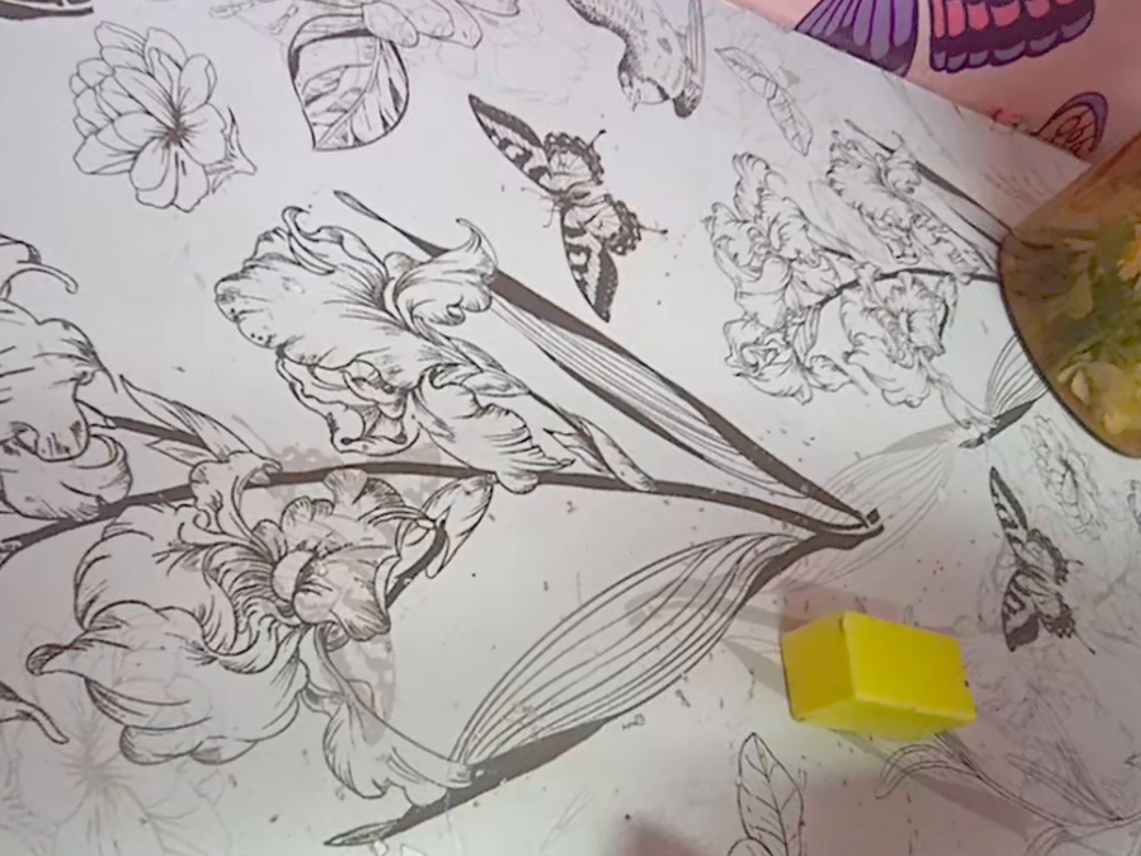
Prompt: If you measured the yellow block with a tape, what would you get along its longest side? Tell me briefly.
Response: I'd put the yellow block at 6.6 cm.

